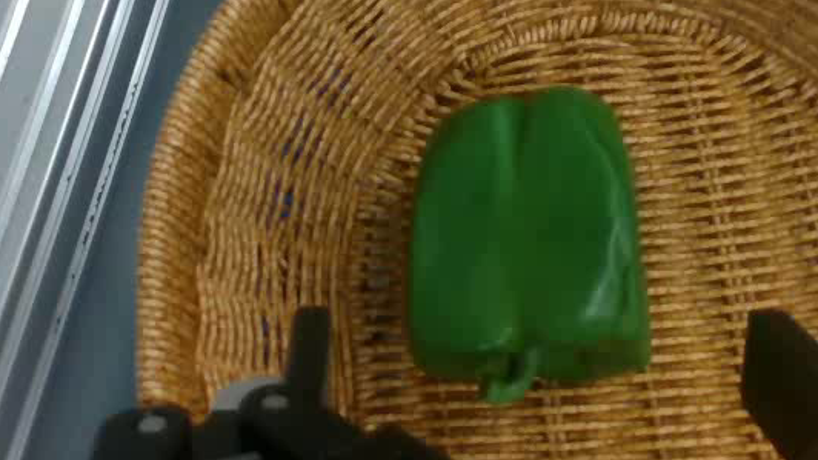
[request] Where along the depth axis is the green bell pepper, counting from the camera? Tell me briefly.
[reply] Measured from the camera, the green bell pepper is 24.6 cm away.
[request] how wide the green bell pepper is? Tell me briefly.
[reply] To fit around the green bell pepper, the fingers should spread 6.1 cm.
